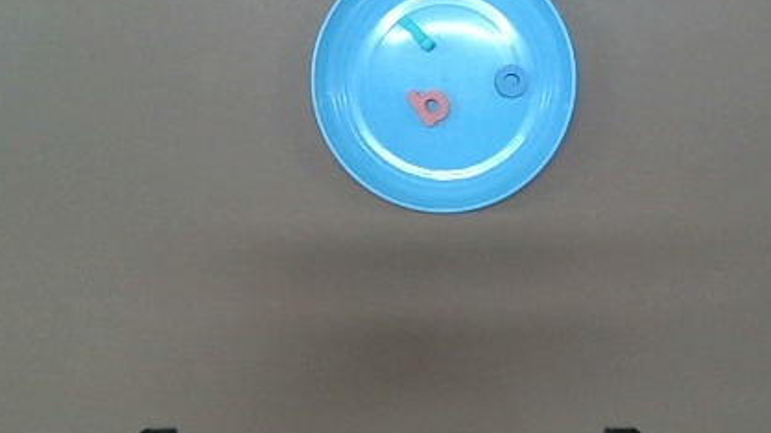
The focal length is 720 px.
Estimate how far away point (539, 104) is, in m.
0.549
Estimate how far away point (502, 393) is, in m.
0.585
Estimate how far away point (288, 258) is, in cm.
57.7
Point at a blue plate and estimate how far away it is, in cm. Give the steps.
Pixel: (380, 118)
Edge pixels: (312, 80), (576, 80)
Apparent size = 576 − 312 = 264 px
True size ≈ 19.7 cm
Depth = focal length × true size / apparent size = 720 × 19.7 / 264 = 53.7 cm
